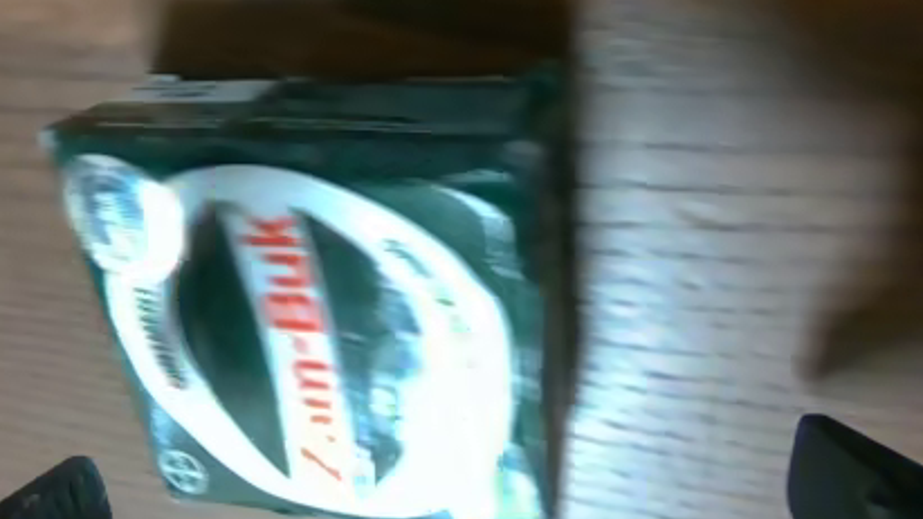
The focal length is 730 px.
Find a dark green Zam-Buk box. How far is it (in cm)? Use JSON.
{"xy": [320, 221], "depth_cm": 8.3}
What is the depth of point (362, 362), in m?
0.09
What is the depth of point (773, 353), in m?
0.10
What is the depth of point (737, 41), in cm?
8.5
